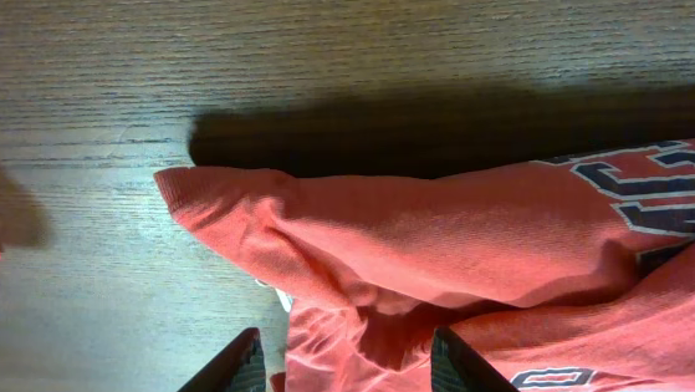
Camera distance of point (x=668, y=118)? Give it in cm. 13.9 cm
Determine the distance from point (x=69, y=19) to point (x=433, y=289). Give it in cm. 15.7 cm
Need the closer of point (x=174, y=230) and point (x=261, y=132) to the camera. Point (x=261, y=132)
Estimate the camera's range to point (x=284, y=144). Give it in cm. 16.0 cm
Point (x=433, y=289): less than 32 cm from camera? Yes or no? Yes
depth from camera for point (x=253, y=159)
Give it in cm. 16.6 cm
